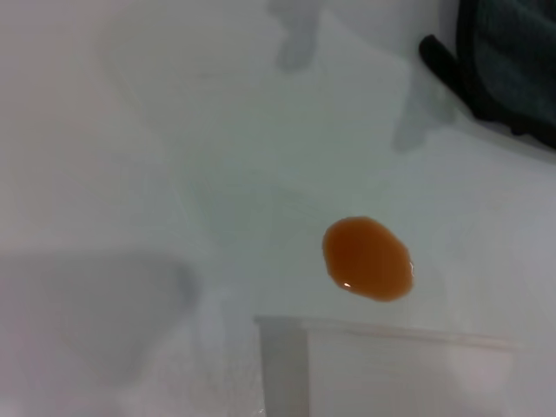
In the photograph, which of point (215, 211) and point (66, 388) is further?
point (215, 211)

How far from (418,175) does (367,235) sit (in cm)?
4.1

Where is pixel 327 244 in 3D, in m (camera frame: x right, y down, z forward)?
(0.023, 0.014, 0.226)

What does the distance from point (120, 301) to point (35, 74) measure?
99mm

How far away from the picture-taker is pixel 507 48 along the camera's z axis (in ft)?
0.85

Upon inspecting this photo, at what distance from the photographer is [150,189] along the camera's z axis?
215 millimetres

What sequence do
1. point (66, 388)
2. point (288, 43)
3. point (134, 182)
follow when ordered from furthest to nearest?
point (288, 43)
point (134, 182)
point (66, 388)

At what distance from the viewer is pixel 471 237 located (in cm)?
24.4

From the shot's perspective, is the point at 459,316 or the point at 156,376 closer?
the point at 156,376

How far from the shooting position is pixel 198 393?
0.20 m

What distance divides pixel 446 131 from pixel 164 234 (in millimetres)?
144

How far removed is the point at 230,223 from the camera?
0.22m

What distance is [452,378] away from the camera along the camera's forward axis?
8.72 inches

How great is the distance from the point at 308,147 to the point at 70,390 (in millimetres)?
136

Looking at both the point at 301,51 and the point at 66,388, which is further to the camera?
the point at 301,51

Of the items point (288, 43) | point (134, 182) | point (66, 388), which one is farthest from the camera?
point (288, 43)

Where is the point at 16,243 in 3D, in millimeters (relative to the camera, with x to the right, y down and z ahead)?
(-94, 12, 197)

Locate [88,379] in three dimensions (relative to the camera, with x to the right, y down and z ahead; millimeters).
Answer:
(-65, 60, 190)

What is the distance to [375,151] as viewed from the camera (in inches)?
9.65

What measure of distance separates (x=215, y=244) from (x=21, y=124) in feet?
0.29

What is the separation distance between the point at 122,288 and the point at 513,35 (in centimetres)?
21.7

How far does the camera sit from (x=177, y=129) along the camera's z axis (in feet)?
0.74

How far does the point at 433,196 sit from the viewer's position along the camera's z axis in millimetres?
245
